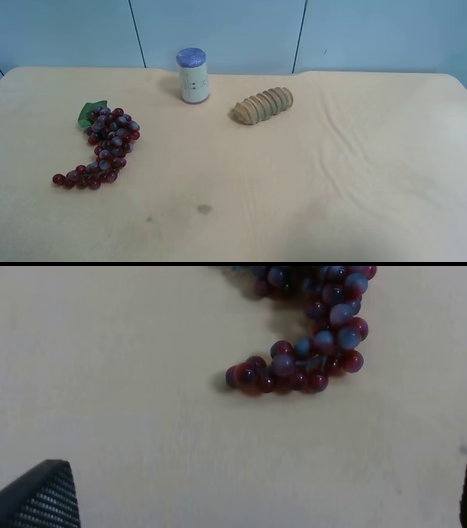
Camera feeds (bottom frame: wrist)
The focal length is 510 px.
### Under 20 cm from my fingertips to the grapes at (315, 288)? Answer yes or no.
no

